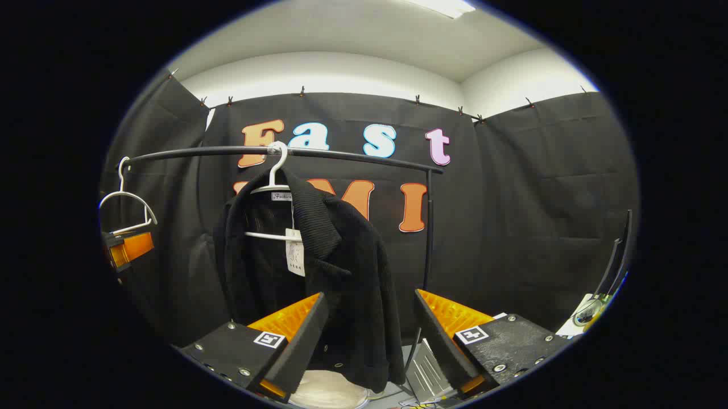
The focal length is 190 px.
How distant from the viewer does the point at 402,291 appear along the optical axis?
3.434 feet

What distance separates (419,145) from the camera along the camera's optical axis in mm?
1147

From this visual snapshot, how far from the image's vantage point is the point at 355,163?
1.032 metres

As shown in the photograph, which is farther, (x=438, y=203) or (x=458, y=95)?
(x=458, y=95)

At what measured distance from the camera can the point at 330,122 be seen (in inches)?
40.59

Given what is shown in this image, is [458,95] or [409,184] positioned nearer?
[409,184]

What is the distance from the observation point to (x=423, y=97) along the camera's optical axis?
4.310ft

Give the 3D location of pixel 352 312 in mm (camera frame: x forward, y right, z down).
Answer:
(248, -21, 190)

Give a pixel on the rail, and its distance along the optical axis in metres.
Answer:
(352,157), 0.402 metres

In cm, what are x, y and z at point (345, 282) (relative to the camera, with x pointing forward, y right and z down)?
(25.4, -3.1, 12.7)

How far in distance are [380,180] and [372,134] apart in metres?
0.353

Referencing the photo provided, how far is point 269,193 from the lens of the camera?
320 mm

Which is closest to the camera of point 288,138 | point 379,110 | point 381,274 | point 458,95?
point 381,274

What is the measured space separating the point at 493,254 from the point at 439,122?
50.20 inches

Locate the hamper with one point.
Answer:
[326, 391]

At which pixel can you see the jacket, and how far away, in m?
(319,267), 0.248 m

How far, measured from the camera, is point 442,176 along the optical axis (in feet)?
3.821

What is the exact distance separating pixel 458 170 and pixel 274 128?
131.9 centimetres

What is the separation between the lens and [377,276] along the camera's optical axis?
253 millimetres

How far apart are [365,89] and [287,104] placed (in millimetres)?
643
